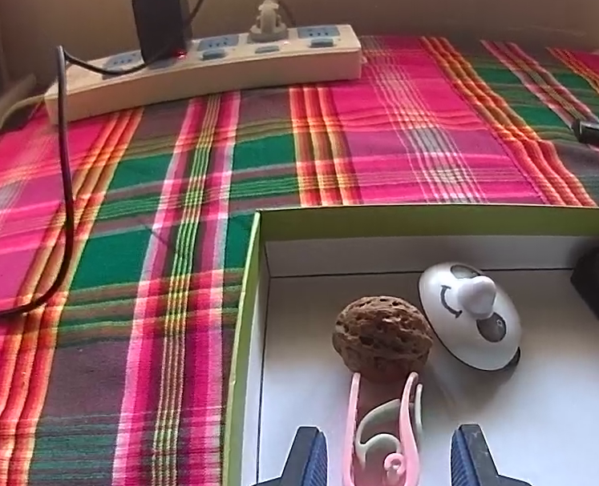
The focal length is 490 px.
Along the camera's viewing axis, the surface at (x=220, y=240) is 23 cm out.
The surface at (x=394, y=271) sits 20 cm from the camera.
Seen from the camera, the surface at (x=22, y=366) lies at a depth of 18 cm.
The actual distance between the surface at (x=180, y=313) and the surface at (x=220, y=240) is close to 4 cm.
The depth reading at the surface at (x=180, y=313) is 20 cm.
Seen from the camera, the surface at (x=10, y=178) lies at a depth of 31 cm.
